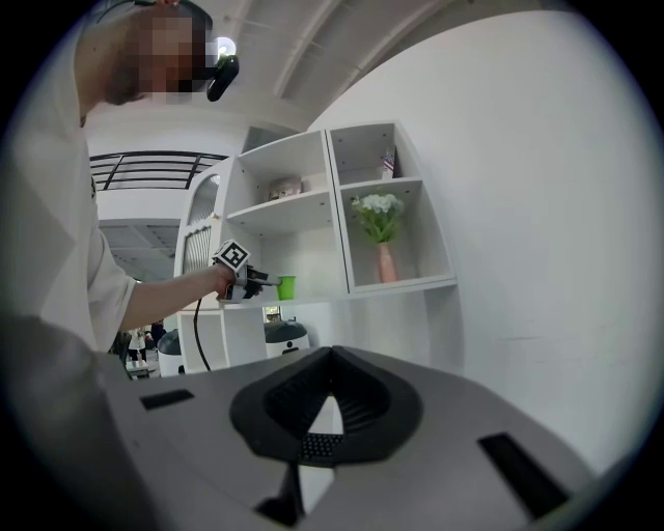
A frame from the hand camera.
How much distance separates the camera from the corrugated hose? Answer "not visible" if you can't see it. not visible
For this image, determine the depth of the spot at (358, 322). approximately 993 mm
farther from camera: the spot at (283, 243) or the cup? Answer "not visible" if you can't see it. the spot at (283, 243)
